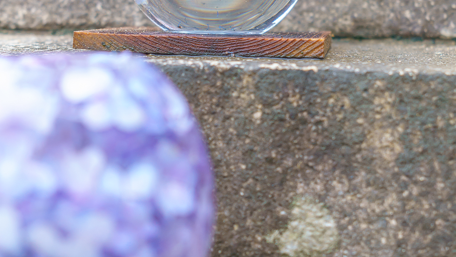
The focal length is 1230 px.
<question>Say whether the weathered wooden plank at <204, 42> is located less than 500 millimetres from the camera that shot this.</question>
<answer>No</answer>
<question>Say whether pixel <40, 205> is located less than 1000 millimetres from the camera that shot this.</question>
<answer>Yes</answer>
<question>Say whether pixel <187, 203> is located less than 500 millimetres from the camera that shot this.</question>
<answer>No</answer>
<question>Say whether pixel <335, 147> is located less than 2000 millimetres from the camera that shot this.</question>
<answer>Yes</answer>
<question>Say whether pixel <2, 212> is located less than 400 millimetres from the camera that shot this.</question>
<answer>No</answer>
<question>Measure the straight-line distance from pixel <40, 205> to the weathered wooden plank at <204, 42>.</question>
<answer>8.0 inches</answer>
